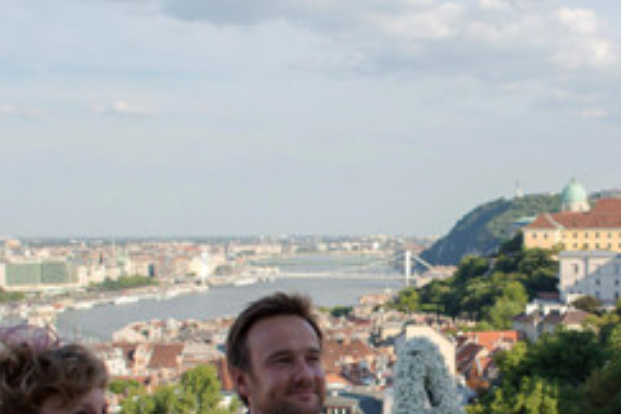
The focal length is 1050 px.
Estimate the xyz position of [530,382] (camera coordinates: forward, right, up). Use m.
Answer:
(35.11, 7.53, -6.01)

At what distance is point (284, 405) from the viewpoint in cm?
215

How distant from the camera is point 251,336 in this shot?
7.23ft

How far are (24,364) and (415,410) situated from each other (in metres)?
1.33

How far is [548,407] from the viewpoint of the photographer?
29.9 metres

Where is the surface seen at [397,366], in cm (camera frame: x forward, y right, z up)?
(293, 24, -45)

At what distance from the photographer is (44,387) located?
1727 millimetres

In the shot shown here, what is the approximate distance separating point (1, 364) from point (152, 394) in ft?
69.4

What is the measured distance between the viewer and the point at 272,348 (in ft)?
7.13

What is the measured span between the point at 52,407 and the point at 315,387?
62cm

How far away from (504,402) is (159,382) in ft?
36.5

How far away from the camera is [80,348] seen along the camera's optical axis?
1784mm

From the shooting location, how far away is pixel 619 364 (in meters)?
34.5

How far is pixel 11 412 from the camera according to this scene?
5.64 feet

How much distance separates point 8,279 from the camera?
7783cm

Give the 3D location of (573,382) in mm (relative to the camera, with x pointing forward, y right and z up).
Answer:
(39554, 10225, -6801)
